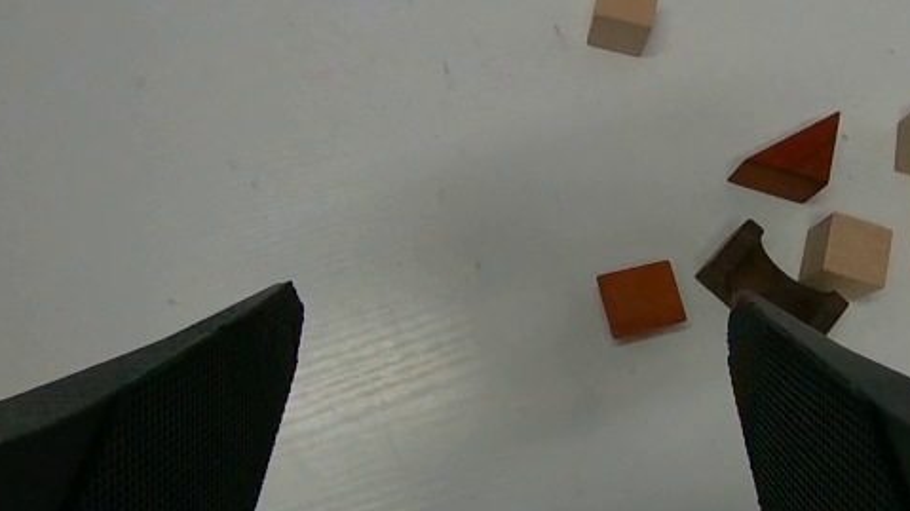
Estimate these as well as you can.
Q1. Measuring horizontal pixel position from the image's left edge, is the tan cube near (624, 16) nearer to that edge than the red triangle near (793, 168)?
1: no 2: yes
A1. 2

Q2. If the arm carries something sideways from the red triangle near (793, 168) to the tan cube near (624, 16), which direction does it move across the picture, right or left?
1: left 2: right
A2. 1

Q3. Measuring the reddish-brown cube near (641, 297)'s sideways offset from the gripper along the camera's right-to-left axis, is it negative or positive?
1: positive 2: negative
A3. 2

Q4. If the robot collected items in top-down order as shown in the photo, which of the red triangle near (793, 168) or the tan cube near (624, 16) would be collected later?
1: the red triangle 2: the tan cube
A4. 1

